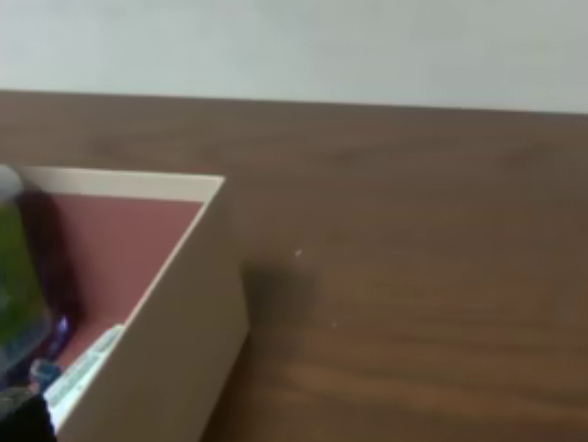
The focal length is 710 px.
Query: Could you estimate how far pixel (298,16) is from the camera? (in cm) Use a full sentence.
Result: The camera sees pixel (298,16) at a depth of 59 cm.
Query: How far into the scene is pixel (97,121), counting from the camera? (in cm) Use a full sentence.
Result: Relative to the camera, pixel (97,121) sits at a depth of 64 cm.
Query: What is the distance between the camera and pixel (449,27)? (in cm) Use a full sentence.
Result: Measured from the camera, pixel (449,27) is 56 cm away.
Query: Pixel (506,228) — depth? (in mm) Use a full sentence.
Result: Along the camera's viewing axis, pixel (506,228) is 443 mm out.
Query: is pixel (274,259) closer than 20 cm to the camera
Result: No.
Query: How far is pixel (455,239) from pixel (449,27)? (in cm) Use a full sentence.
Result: Pixel (455,239) and pixel (449,27) are 21 cm apart.
